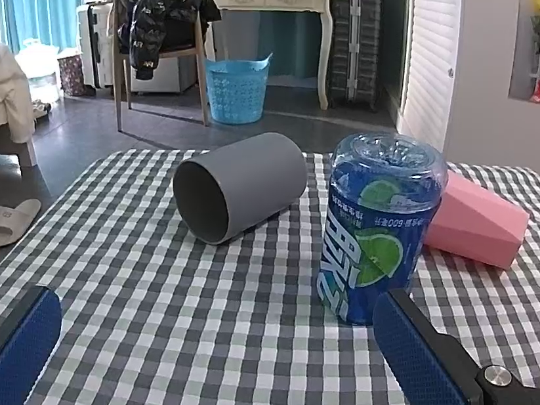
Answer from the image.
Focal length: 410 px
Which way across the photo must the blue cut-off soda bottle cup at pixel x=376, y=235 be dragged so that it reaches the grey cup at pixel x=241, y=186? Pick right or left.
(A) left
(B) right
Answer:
(A)
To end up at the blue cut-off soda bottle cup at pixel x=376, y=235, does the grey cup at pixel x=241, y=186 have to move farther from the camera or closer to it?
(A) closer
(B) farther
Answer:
(A)
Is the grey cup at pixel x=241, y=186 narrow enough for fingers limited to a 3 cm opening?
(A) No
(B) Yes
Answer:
(A)
